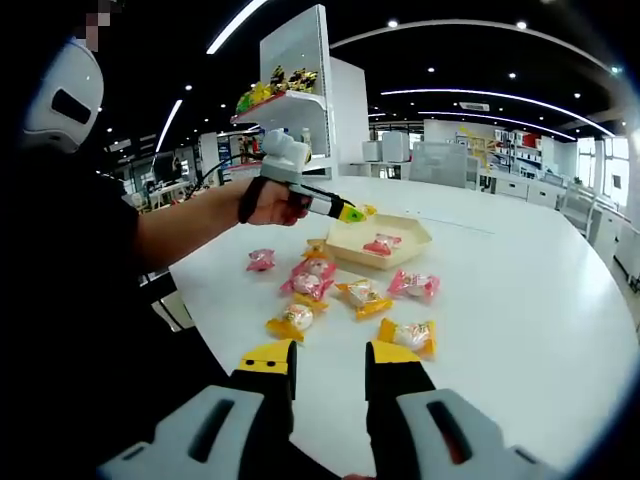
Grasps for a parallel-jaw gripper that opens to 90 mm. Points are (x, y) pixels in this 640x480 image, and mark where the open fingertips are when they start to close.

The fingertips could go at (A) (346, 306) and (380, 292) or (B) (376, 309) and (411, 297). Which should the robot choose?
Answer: A

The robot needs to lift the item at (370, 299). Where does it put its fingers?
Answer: [[336, 308], [388, 292]]

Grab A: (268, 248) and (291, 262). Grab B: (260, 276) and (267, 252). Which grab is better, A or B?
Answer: B

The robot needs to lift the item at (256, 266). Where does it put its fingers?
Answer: [[243, 269], [283, 262]]

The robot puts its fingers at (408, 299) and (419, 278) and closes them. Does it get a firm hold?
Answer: Yes

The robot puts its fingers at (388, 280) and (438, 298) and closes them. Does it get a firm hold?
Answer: Yes

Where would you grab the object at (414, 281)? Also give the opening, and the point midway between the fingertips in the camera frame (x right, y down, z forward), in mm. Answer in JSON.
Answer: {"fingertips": [[388, 281], [440, 295]], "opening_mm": 81, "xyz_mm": [121, 67, 275]}

